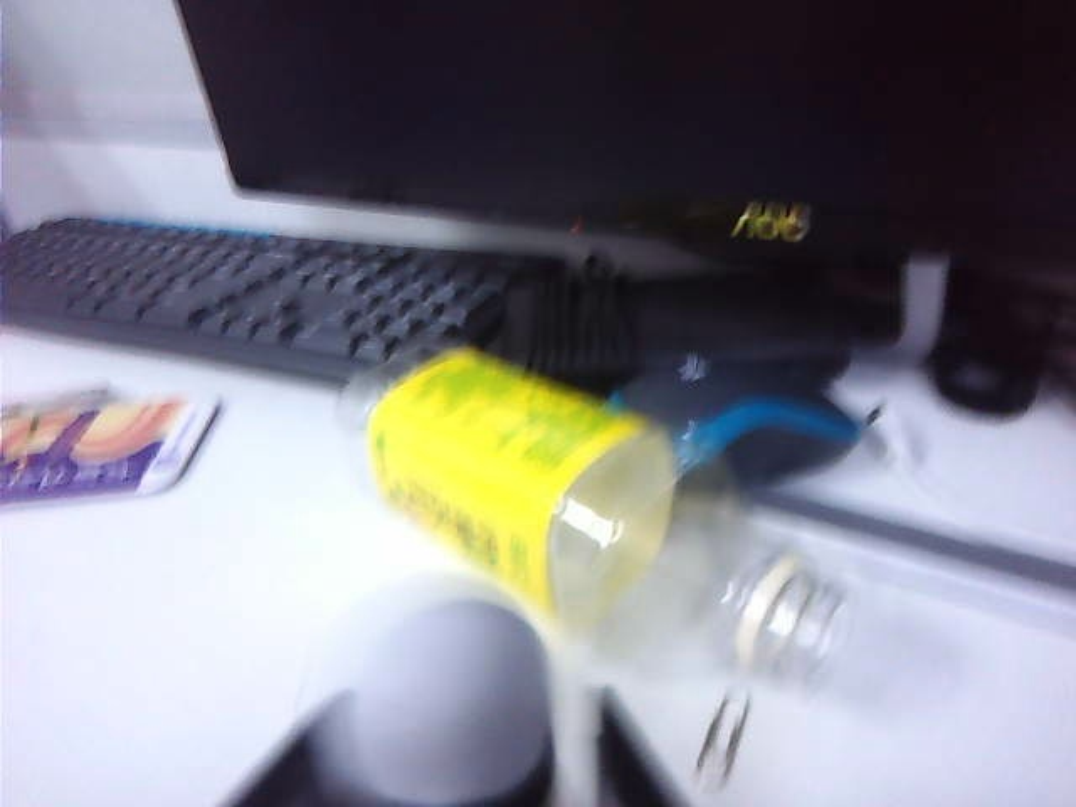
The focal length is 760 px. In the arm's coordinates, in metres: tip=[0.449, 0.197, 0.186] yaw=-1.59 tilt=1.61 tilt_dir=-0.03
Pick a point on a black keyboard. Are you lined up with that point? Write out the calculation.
Black keyboard: at (327, 310)
Where the gripper would land if lowered straight down: below the picture
Offset right in the picture ≈ -0.114 m
Offset up in the picture ≈ 0.294 m
Picture right, in the arm's axes = (cos(yaw), sin(yaw)) = (cos(-1.59), sin(-1.59)) = (-0.019, -1.000)
Picture up, in the arm's axes = (-sin(yaw), cos(yaw)) = (1.000, -0.019)
Move = offset right × picture right + offset up × picture up = -0.114 × (-0.019, -1.000) + 0.294 × (1.000, -0.019) = (0.296, 0.108) m
Goal = tip + move = (0.449, 0.197) + (0.296, 0.108) = (0.745, 0.305) m
Length of the move = √(0.296² + 0.108²) = 0.315 m
Lined up (within 0.02 m)? 0.315 ≥ 0.02, so no
